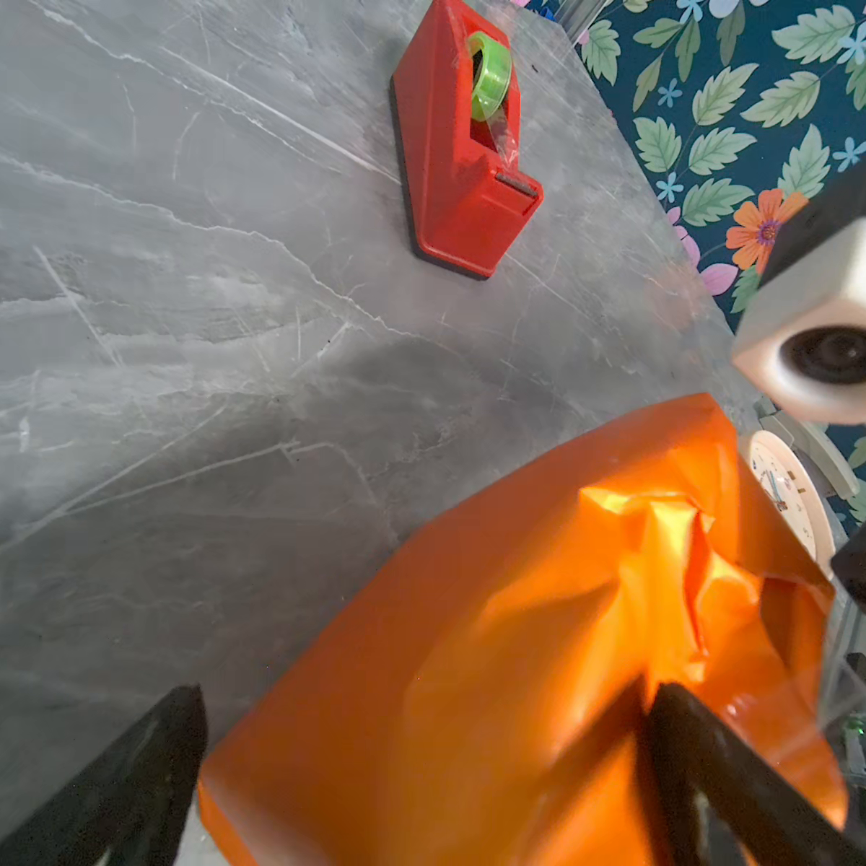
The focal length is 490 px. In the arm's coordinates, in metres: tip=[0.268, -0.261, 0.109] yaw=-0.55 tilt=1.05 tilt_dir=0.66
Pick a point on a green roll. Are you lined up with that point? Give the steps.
Green roll: at (488, 52)
Going straight down, the gripper lands at: (425, 720)
Offset right in the image ≈ 0.061 m
Offset up in the image ≈ 0.327 m
Image right, in the arm's axes = (cos(yaw), sin(yaw)) = (cos(-0.55), sin(-0.55)) = (0.853, -0.523)
Image up, in the arm's axes = (-sin(yaw), cos(yaw)) = (0.523, 0.853)
Move = offset right * image right + offset up * image up = 0.061 * (0.853, -0.523) + 0.327 * (0.523, 0.853) = (0.223, 0.247) m
Target = tip + move = (0.268, -0.261) + (0.223, 0.247) = (0.491, -0.014) m
Distance to move = sqrt(0.223^2 + 0.247^2) = 0.333 m
Lined up (within 0.02 m)? 0.333 >= 0.02, so no
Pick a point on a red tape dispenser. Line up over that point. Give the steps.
Red tape dispenser: at (455, 88)
Going straight down, the gripper lands at: (425, 720)
Offset right in the image ≈ 0.047 m
Offset up in the image ≈ 0.306 m
Image right, in the arm's axes = (cos(yaw), sin(yaw)) = (cos(-0.55), sin(-0.55)) = (0.853, -0.523)
Image up, in the arm's axes = (-sin(yaw), cos(yaw)) = (0.523, 0.853)
Move = offset right * image right + offset up * image up = 0.047 * (0.853, -0.523) + 0.306 * (0.523, 0.853) = (0.200, 0.236) m
Target = tip + move = (0.268, -0.261) + (0.200, 0.236) = (0.468, -0.025) m
Distance to move = sqrt(0.200^2 + 0.236^2) = 0.309 m
Lined up before moving (within 0.02 m)? 0.309 >= 0.02, so no
